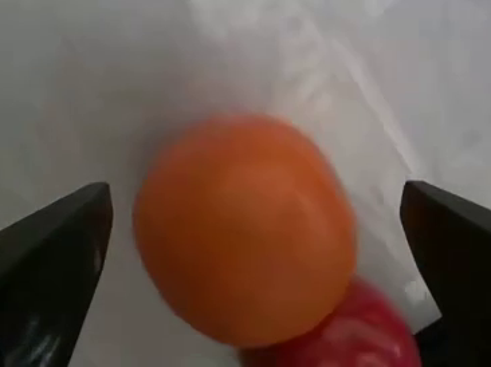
<question>If the items were numbered upward starting from the bottom of the picture, which of the orange seen at (244, 229) or the red tomato seen at (353, 334) gets the smaller number?
A. the orange B. the red tomato</question>
<answer>B</answer>
<question>Which side of the red tomato seen at (353, 334) do I put my fingers on to slide it farther from the gripper, left or right, in the camera view?
A. left B. right</question>
<answer>A</answer>
<question>Would the red tomato seen at (353, 334) be on the left or right hand side of a person facing the camera head-on?
A. left B. right</question>
<answer>A</answer>
